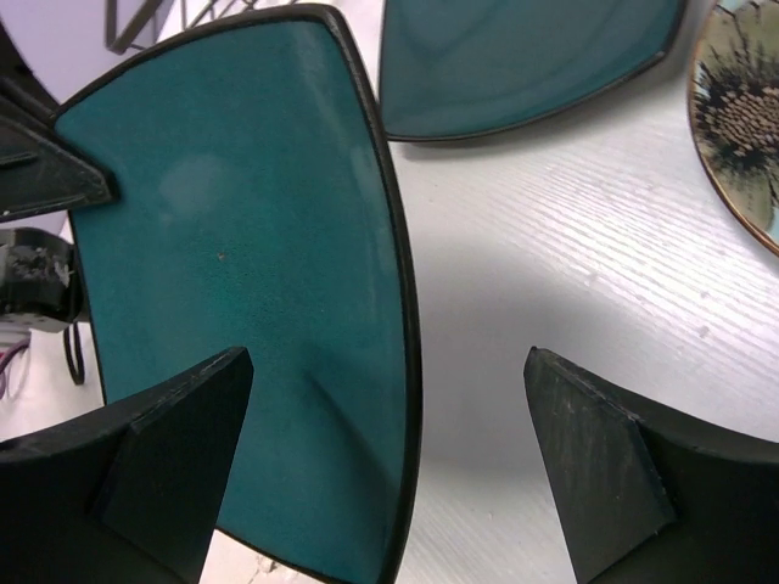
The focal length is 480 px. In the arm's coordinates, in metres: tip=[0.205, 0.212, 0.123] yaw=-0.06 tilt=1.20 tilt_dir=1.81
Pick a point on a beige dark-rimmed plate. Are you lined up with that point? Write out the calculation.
Beige dark-rimmed plate: pixel (734, 84)
Where the gripper would land, going straight down: (385, 357)
Error right in the picture ≈ 0.101 m
Error up in the picture ≈ 0.115 m
Picture right, in the arm's axes = (cos(yaw), sin(yaw)) = (cos(-0.06), sin(-0.06)) = (0.998, -0.060)
Picture up, in the arm's axes = (-sin(yaw), cos(yaw)) = (0.060, 0.998)
Move = error right × picture right + error up × picture up = 0.101 × (0.998, -0.060) + 0.115 × (0.060, 0.998) = (0.108, 0.109) m
New position = tip + move = (0.205, 0.212) + (0.108, 0.109) = (0.313, 0.321) m
Distance to move = √(0.108² + 0.109²) = 0.153 m
Lined up (within 0.02 m)? 0.153 ≥ 0.02, so no
